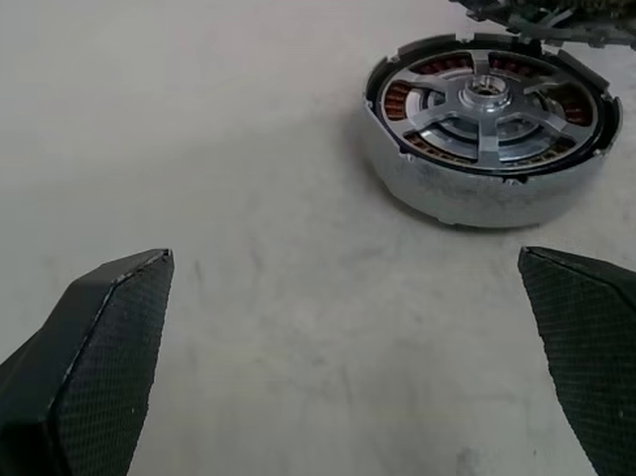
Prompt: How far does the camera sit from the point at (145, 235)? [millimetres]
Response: 192 millimetres

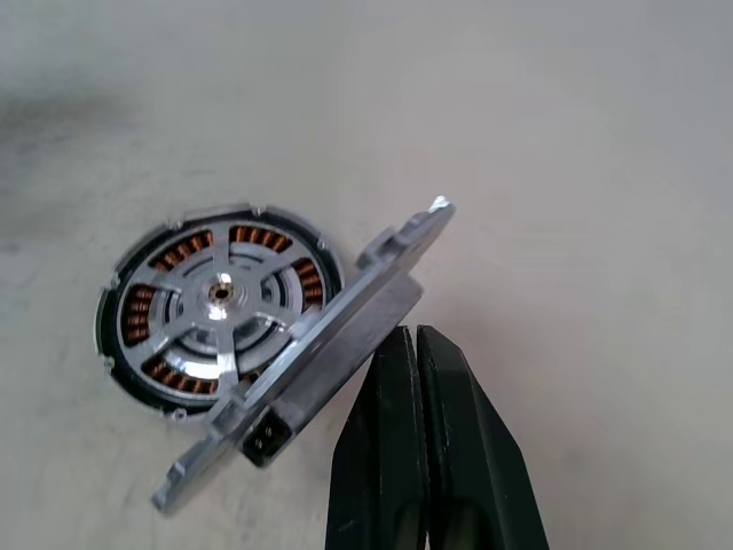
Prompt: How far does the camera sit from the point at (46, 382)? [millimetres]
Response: 171 millimetres

